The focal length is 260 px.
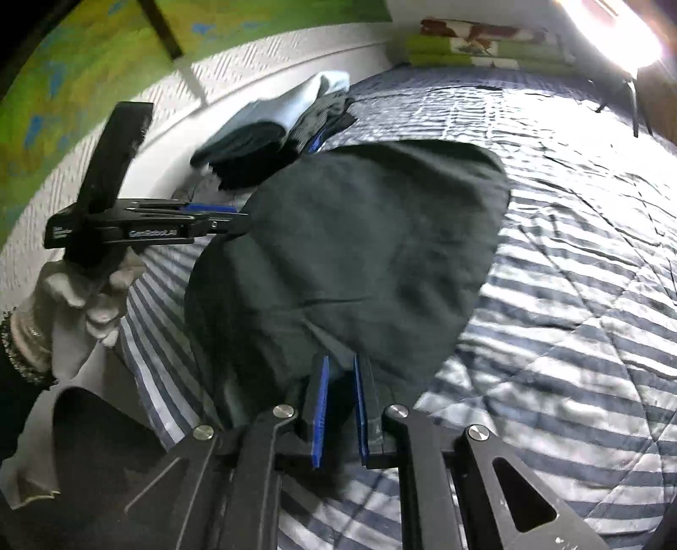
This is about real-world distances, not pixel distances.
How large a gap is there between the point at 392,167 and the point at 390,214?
0.207 ft

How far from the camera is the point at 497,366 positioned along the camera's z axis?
122mm

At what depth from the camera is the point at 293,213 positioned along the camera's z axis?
0.219 m

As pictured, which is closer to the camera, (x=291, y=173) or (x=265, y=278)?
(x=265, y=278)

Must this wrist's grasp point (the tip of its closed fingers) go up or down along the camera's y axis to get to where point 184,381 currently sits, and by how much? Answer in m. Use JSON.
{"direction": "down", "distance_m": 0.048}

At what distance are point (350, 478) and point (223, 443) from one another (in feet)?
0.274

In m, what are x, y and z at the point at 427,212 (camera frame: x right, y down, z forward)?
(0.070, -0.064, 0.193)

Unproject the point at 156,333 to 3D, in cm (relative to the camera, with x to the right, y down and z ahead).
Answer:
(-23.5, 5.3, 27.3)

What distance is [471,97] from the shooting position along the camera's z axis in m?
0.395

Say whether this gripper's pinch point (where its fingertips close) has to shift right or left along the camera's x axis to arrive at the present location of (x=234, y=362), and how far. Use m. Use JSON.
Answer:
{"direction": "left", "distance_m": 0.074}

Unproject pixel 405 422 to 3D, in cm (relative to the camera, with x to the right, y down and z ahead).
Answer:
(2.0, 3.9, 7.1)

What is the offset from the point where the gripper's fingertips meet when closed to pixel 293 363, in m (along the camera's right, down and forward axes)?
(-0.028, 0.005, 0.018)

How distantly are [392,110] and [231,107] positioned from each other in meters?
0.569

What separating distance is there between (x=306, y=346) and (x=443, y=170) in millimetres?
187

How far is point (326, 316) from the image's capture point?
0.529 feet

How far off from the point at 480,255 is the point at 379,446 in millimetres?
149

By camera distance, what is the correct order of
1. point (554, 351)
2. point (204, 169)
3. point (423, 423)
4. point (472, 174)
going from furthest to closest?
point (204, 169) > point (472, 174) > point (554, 351) > point (423, 423)

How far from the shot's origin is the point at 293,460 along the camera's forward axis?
0.063 meters

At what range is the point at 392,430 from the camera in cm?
7.2

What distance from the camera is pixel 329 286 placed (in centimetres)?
17.3

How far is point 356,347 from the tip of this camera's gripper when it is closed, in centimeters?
2.1

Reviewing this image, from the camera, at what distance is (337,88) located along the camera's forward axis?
38.5cm

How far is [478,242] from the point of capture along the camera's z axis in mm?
168

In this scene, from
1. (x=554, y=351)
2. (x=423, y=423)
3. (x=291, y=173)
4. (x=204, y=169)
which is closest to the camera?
(x=423, y=423)

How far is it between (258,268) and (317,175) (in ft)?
0.392

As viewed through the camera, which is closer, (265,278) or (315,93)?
(265,278)
